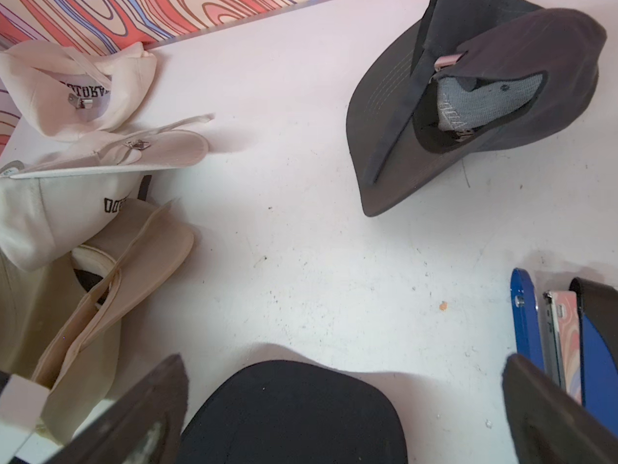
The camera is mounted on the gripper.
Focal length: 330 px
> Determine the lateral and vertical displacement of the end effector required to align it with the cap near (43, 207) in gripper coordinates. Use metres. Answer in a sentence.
In the tool frame, pointing the fingers straight at the cap near (43, 207) calls for a shift of 0.286 metres to the left and 0.065 metres down.
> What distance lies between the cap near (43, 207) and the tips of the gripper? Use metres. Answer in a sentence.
The cap near (43, 207) sits 0.355 metres from the gripper's fingertips.
